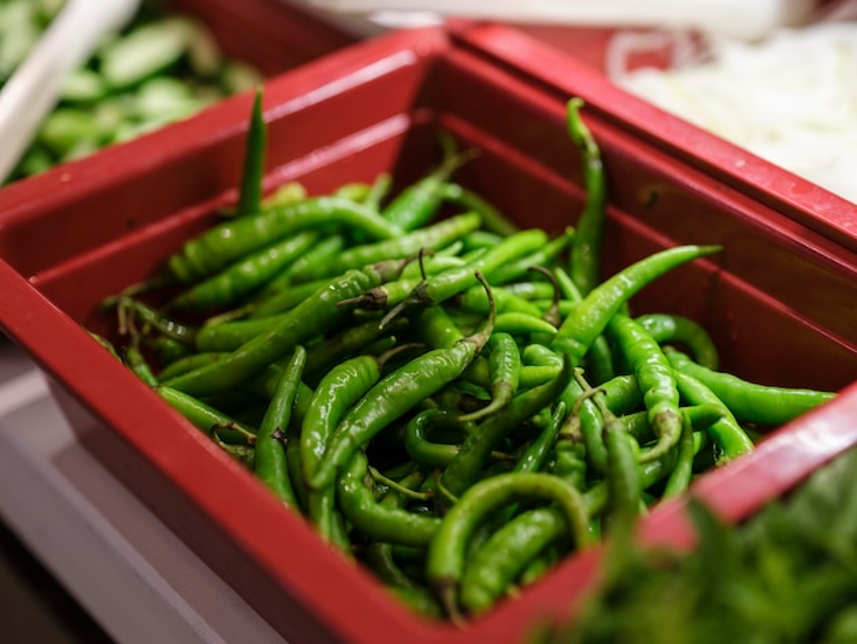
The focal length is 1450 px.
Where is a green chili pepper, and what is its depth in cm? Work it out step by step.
Location: (286, 333)
Endpoints: (185, 391), (401, 262)
Apparent span = √((401 - 185)² + (391 - 262)²) = 252 px
True span ≈ 9.0 cm
Distance from the camera = focal length × true span / apparent span = 1450 × 9.0 / 252 = 51.8 cm
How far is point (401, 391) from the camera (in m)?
0.487
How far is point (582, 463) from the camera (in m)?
0.471
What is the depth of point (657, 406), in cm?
48.0
